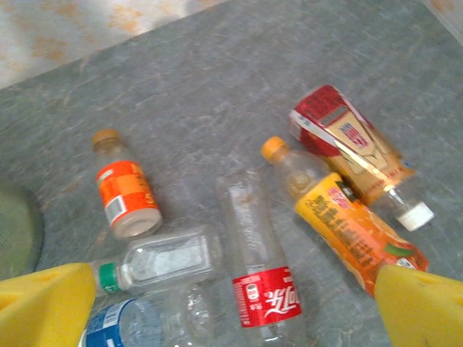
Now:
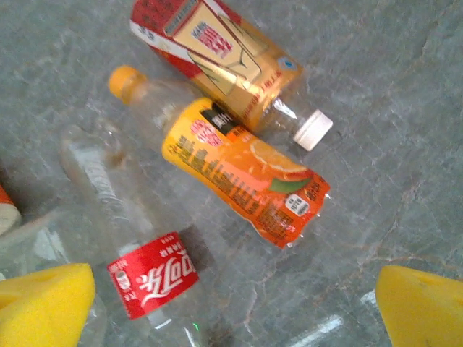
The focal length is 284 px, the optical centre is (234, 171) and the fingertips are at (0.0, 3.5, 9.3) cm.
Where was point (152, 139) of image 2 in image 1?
[292, 192]
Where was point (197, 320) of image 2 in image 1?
out of view
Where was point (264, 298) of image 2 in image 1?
out of view
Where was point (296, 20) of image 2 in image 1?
[403, 133]
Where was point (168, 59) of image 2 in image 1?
[315, 140]
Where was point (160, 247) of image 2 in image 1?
[283, 274]
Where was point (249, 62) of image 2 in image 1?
[379, 157]
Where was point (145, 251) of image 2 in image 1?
[273, 274]
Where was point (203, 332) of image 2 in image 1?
out of view
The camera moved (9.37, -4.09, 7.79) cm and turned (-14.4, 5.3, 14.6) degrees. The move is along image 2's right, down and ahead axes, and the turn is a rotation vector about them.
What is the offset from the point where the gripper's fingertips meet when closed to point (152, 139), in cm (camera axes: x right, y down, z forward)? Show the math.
Same point in image 1: (292, 192)
Lens distortion: small
Without the rotation = (292, 192) rotated by (14.4, -5.3, -14.6) degrees = (260, 109)
Disparity in x = 260 - 152 = 108 px
Pixels from centre = 260 - 234 = 26 px
Depth = (focal length * move right - pixels from centre * move ahead) / disparity = (284 * 9.37 - 26 * 7.79) / 108 = (2661.08 - 202.54) / 108 = 2458.54 / 108 = 22.8 cm
Right of the camera = (x - centre x) * depth / focal length = (152 - 234) * 22.8 / 284 = -6.6 cm
Down from the camera = (y - centre y) * depth / focal length = (139 - 171) * 22.8 / 284 = -2.6 cm
From the fingertips = (right, down, depth) - fingertips = (-6.6, -2.6, 22.8) - (0.0, 3.5, 9.3) = (-6.6, -6.1, 13.5) cm
Between the fingers? no
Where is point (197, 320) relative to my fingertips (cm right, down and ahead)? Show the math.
Same point in image 1: out of view, so can't triangulate
Estimated depth: about 23.7 cm
Right of the camera: about -3.1 cm
Down from the camera: about 12.6 cm
From the fingertips = (right, down, depth) - fingertips = (-3.1, 12.6, 23.7) - (0.0, 3.5, 9.3) = (-3.1, 9.1, 14.4) cm
Between the fingers? no
